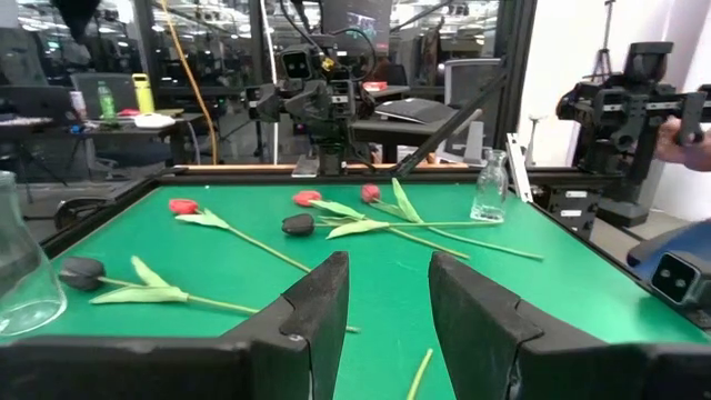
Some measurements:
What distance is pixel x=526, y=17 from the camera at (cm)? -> 67.5 centimetres.
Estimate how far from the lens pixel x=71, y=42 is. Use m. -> 3.048 metres.
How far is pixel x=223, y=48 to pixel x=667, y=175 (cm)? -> 391.5 centimetres.
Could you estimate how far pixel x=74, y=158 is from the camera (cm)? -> 317.4 centimetres.
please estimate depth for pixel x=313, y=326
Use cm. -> 6.2 centimetres.
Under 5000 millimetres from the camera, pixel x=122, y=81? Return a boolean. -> True
